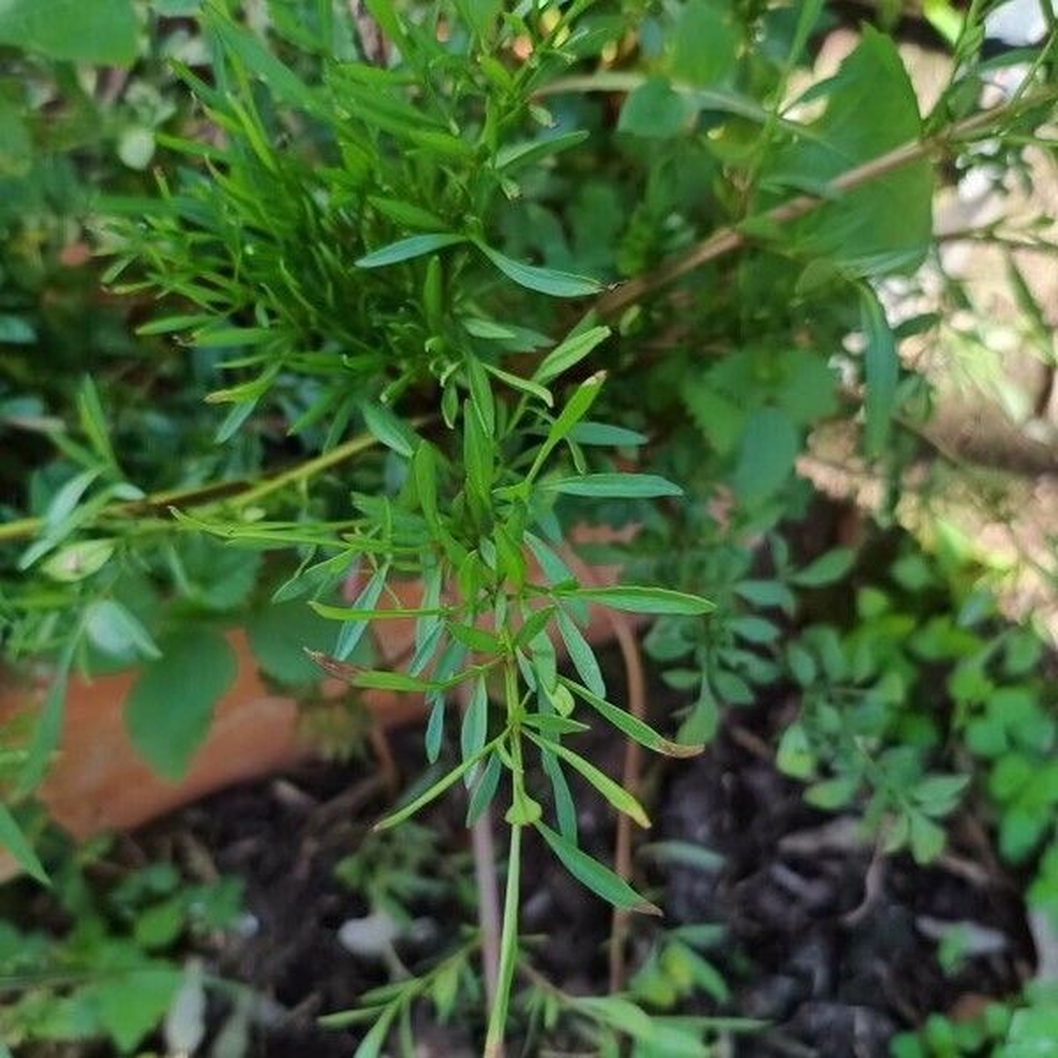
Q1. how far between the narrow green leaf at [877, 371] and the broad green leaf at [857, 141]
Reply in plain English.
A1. They're about 6.9 cm apart.

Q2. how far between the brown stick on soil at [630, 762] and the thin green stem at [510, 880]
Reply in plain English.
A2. They're about 28.7 cm apart.

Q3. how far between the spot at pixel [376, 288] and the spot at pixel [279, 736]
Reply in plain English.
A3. They're about 28.9 cm apart.

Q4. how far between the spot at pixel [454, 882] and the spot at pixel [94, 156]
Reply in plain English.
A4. They're about 30.8 cm apart.

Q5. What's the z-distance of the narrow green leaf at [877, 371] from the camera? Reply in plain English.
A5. The narrow green leaf at [877, 371] sits about 53.2 cm away.

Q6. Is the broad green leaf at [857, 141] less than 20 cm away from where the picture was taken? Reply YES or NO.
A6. NO

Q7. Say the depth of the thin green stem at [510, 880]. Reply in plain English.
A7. It's 44.5 cm away.

